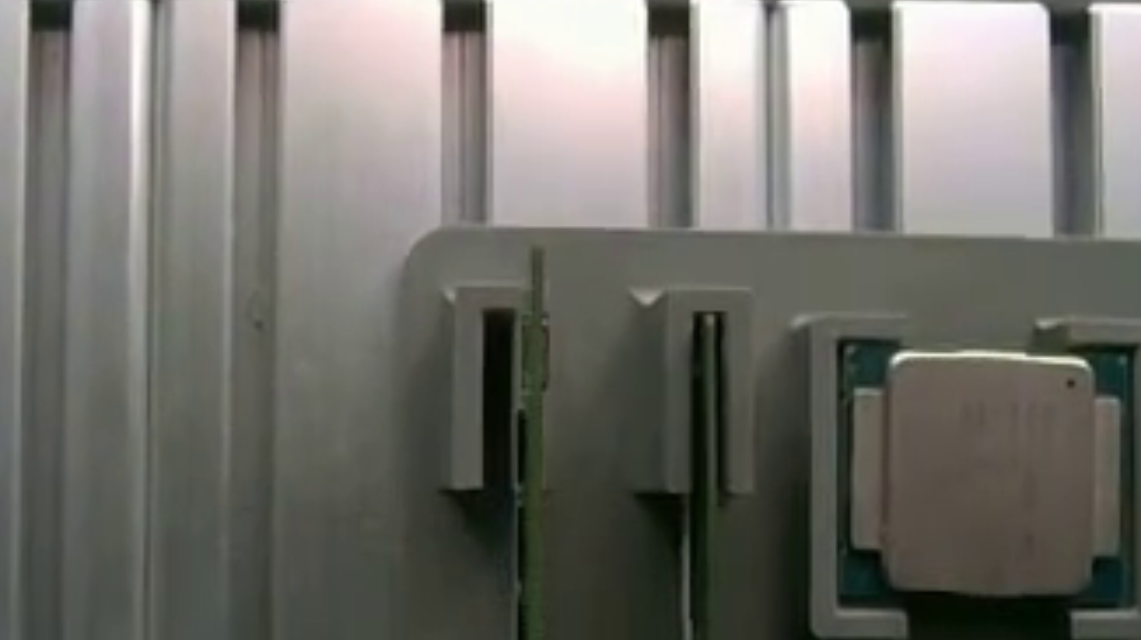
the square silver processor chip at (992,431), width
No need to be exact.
4 centimetres
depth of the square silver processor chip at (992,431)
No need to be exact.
24 centimetres
